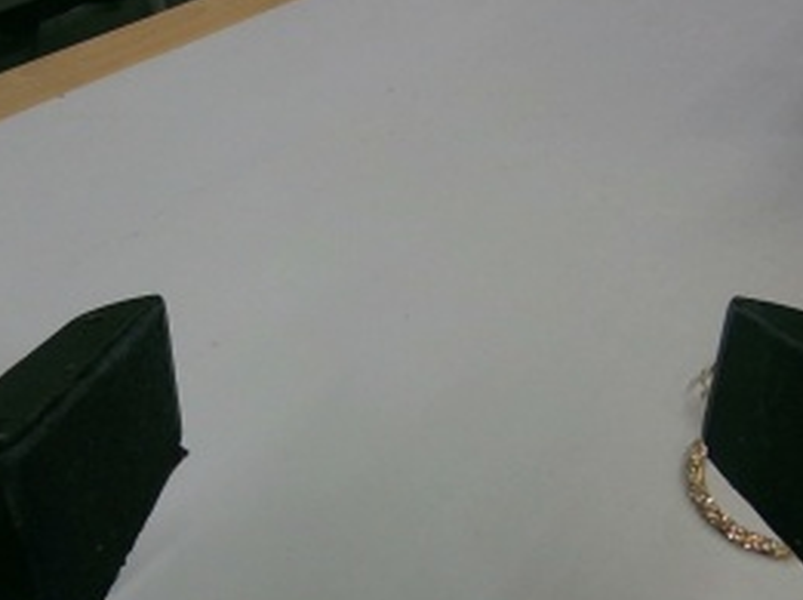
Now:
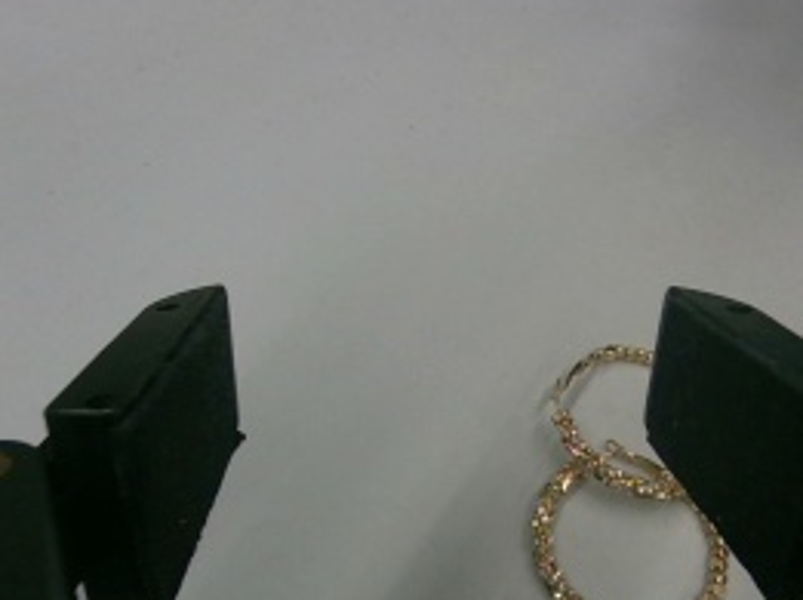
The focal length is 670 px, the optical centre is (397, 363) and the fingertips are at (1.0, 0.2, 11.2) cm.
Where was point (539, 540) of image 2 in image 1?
[693, 474]
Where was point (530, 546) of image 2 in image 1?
[685, 477]
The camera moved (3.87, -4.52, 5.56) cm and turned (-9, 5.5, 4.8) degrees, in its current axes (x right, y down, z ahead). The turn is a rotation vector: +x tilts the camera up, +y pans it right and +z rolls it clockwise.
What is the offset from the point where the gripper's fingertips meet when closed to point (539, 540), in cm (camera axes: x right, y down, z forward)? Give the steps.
Same point in image 1: (693, 474)
Lens distortion: small
Without the rotation = (693, 474) rotated by (9, -5.5, -4.8) degrees = (620, 344)
Parallax in y = 344 − 540 = -196 px
Pixels from centre = 344 − 363 = -19 px
Depth = (focal length × move down − pixels from centre × move ahead) ÷ parallax = (670 × (-4.52) − (-19) × 5.56) ÷ (-196) = (-3028.4 − (-105.64)) ÷ (-196) = -2922.76 ÷ (-196) = 14.9 cm
Right of the camera = (x − centre x) × depth ÷ focal length = (539 − 397) × 14.9 ÷ 670 = 3.2 cm
Down from the camera = (y − centre y) × depth ÷ focal length = (540 − 363) × 14.9 ÷ 670 = 3.9 cm
Offset = (right, down, depth) − fingertips = (3.2, 3.9, 14.9) − (1.0, 0.2, 11.2) = (2.2, 3.7, 3.7) cm
Between the fingers? no
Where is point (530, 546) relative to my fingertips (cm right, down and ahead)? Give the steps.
Same point in image 1: (685, 477)
Lens distortion: small
Without the rotation = (685, 477) rotated by (9, -5.5, -4.8) degrees = (613, 348)
Parallax in y = 348 − 546 = -198 px
Pixels from centre = 348 − 363 = -15 px
Depth = (focal length × move down − pixels from centre × move ahead) ÷ parallax = (670 × (-4.52) − (-15) × 5.56) ÷ (-198) = (-3028.4 − (-83.4)) ÷ (-198) = -2945 ÷ (-198) = 14.9 cm
Right of the camera = (x − centre x) × depth ÷ focal length = (530 − 397) × 14.9 ÷ 670 = 3.0 cm
Down from the camera = (y − centre y) × depth ÷ focal length = (546 − 363) × 14.9 ÷ 670 = 4.1 cm
Offset = (right, down, depth) − fingertips = (3.0, 4.1, 14.9) − (1.0, 0.2, 11.2) = (2.0, 3.9, 3.7) cm
Between the fingers? no
